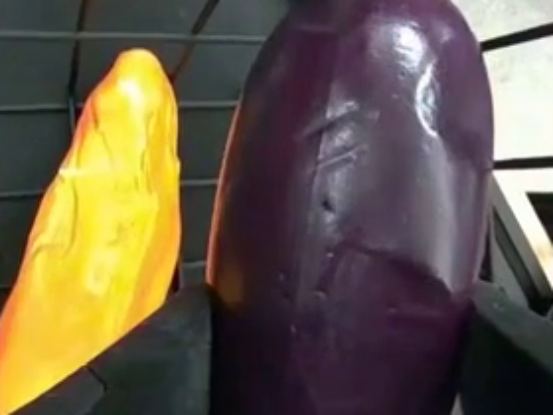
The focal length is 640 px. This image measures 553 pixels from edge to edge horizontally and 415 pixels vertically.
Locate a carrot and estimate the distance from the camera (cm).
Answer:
(95,214), 16.4 cm

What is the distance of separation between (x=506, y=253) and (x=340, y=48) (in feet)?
0.56

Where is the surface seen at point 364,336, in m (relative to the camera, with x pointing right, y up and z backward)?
(0.012, -0.018, -0.090)

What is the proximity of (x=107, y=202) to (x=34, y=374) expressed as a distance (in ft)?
0.15

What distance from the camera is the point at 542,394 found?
75 millimetres

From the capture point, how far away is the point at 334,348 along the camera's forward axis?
0.09 m

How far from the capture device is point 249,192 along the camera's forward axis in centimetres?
9.5

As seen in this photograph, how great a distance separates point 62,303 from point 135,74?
6.5cm

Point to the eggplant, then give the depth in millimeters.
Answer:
(350, 234), 89 millimeters

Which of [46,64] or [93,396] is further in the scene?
[46,64]

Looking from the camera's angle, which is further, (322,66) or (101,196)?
(101,196)

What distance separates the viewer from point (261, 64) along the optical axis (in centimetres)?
10.1

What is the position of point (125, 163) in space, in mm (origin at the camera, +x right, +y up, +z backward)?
(-40, 12, -171)

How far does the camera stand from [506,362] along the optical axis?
84mm

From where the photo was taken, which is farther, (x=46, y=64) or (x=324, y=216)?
(x=46, y=64)

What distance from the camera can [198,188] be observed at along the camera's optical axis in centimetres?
21.0

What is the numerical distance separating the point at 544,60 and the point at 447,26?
1.31 meters

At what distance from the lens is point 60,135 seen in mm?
194

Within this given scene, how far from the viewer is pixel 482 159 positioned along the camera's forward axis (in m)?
0.10
